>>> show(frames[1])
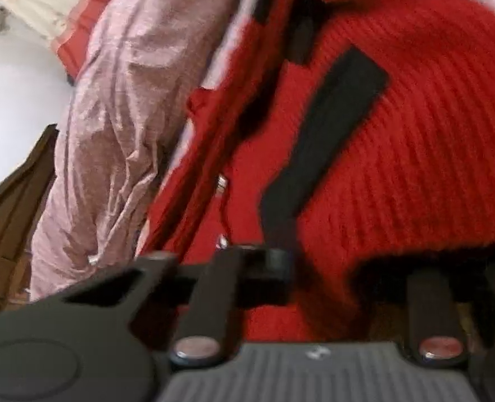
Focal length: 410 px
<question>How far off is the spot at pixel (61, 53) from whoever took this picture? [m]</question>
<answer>2.55</answer>
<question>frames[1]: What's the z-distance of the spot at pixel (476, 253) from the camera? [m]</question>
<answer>0.09</answer>
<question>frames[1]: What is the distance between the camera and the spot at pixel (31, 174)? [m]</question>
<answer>1.98</answer>
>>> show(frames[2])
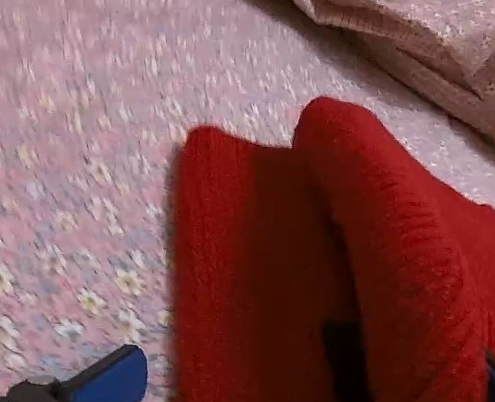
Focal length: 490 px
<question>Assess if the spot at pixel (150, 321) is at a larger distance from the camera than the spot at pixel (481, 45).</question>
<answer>No.</answer>
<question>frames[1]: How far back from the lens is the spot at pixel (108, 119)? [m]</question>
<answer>0.77</answer>
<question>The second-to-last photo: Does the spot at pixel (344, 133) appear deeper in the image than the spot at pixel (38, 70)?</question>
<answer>No.</answer>
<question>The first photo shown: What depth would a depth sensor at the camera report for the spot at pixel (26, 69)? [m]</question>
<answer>2.56</answer>
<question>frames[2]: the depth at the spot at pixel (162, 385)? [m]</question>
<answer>0.16</answer>
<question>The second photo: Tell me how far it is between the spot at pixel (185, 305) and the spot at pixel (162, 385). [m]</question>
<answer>0.03</answer>
